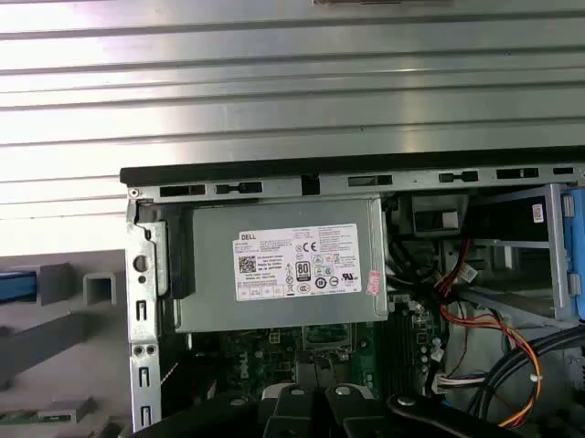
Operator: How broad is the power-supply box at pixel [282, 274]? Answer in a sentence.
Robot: The span of the power-supply box at pixel [282, 274] from edge to edge is 77 mm.
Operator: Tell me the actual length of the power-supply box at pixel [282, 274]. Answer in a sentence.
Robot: Judging from the image, the power-supply box at pixel [282, 274] is about 117 mm long.
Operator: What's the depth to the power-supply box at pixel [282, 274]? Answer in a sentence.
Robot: The power-supply box at pixel [282, 274] sits 222 mm from the camera.
